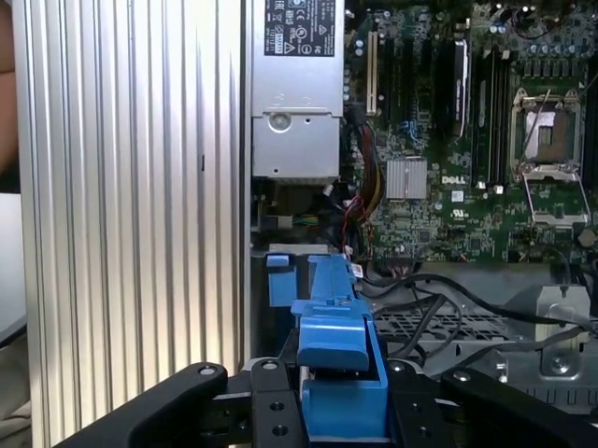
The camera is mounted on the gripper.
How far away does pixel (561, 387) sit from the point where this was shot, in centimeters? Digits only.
34.3
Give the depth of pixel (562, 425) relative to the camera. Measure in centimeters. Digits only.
8.2
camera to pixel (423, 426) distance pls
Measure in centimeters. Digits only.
8.3
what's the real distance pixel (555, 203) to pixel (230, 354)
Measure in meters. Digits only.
0.408
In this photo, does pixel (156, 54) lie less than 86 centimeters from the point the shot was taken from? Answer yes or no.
Yes
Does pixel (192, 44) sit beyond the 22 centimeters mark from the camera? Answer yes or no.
Yes
